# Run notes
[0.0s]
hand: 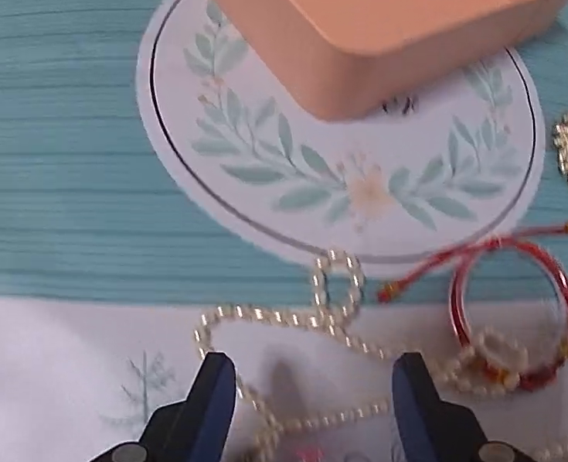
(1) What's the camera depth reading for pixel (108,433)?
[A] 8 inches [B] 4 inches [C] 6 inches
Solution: C
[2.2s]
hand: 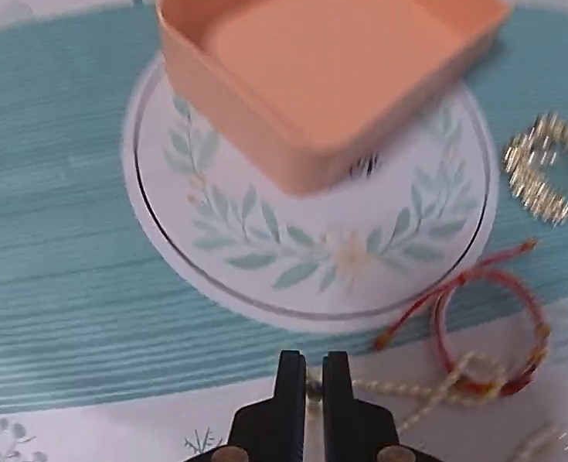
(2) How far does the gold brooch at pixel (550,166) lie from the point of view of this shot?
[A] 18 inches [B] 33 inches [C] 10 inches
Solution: C
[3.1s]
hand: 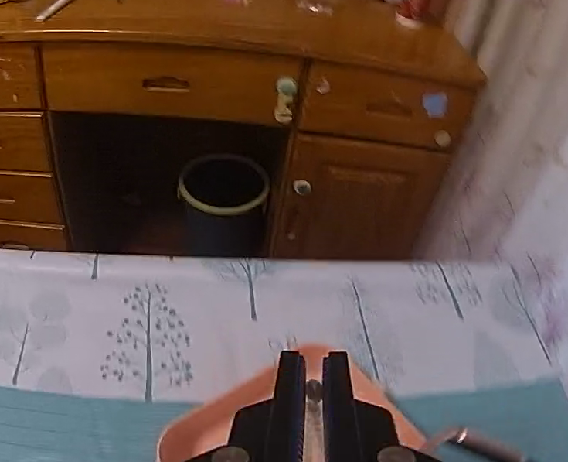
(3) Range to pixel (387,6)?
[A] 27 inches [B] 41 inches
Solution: B
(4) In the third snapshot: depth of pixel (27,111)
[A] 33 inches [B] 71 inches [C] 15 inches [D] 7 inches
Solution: A
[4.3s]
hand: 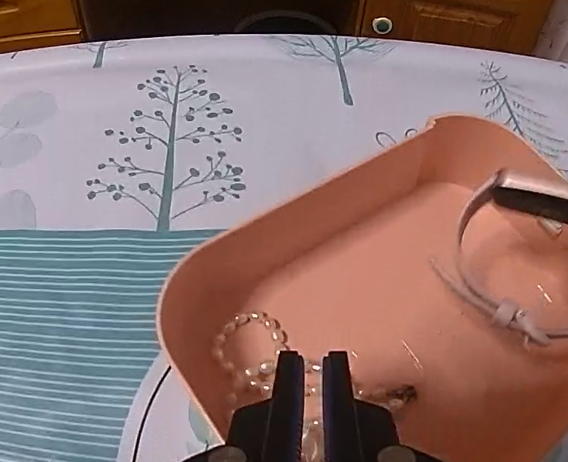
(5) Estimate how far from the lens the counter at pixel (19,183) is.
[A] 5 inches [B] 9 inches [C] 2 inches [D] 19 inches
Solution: B
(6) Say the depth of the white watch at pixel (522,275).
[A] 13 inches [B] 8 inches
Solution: B
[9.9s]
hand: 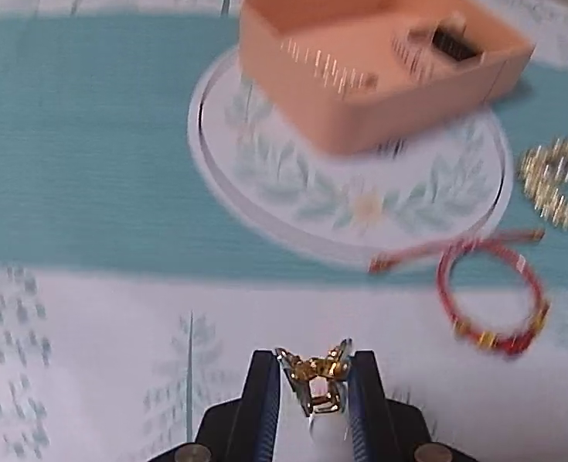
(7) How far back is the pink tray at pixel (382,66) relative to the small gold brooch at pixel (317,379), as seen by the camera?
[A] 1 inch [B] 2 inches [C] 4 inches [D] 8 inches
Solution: D
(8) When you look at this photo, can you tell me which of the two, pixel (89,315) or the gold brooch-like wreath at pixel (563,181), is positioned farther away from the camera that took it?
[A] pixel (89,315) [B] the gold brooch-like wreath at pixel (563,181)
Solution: B
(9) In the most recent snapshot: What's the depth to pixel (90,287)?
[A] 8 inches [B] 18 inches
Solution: A
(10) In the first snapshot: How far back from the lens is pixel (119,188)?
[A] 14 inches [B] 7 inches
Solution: B
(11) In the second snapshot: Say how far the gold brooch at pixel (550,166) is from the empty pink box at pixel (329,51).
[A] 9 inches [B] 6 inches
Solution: B
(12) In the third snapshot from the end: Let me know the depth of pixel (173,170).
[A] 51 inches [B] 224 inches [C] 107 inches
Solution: A
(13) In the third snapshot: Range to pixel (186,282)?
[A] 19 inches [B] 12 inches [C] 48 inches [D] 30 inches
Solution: A
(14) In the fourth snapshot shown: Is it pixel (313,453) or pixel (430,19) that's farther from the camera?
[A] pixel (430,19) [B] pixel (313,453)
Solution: A
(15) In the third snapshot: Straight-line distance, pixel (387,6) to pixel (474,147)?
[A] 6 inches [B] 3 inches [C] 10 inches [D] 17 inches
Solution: D
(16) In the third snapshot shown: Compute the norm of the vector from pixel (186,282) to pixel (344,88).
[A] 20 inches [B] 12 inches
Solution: A
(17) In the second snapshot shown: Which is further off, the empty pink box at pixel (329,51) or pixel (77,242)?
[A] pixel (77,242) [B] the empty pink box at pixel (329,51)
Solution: B
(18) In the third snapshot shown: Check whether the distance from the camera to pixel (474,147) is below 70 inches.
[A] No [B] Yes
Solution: B
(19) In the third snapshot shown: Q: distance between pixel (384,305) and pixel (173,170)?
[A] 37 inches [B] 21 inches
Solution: A
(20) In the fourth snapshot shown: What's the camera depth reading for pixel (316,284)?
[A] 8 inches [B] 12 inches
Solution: A
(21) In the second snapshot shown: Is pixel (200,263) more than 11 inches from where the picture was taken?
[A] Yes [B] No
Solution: B
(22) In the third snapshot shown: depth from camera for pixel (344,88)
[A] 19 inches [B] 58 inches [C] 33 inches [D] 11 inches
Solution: C
